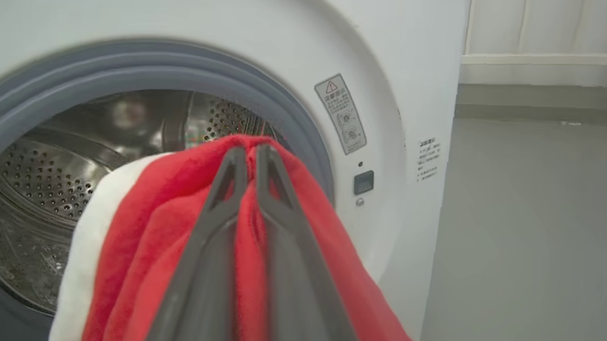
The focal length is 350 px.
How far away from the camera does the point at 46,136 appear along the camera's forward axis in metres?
0.521

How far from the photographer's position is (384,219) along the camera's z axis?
0.397 meters

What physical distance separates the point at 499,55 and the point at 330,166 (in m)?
1.853

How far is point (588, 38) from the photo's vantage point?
1.686 metres

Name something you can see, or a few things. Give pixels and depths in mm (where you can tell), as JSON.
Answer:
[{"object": "white railing", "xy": [577, 57], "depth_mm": 1711}, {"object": "open steel drum", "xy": [44, 202], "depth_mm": 575}, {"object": "red garment", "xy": [142, 257]}]

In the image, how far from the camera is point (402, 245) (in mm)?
414

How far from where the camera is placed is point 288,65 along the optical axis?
0.268 m

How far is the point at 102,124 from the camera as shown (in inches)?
22.07

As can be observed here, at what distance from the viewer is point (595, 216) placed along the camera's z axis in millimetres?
1022

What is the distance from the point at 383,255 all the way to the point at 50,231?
1.826 ft

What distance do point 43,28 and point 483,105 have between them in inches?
68.97

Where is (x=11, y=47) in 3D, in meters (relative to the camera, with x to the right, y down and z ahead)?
(-0.172, -0.072, 0.177)

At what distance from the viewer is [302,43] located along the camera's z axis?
0.867 feet

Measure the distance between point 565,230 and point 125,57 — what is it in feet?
3.720

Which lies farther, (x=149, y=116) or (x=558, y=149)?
(x=558, y=149)

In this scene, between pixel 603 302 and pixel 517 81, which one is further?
pixel 517 81

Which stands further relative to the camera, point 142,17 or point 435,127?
point 435,127

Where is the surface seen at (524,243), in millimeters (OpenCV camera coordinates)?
(551, 182, 956)
